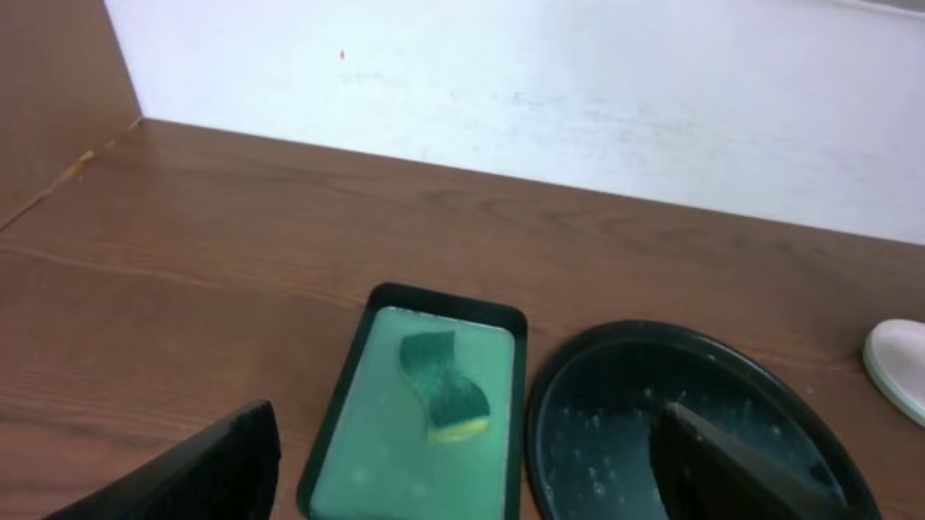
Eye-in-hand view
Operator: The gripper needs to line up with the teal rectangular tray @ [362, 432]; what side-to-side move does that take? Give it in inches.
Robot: 4.1 to the left
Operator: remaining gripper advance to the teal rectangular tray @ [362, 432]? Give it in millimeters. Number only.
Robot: 269
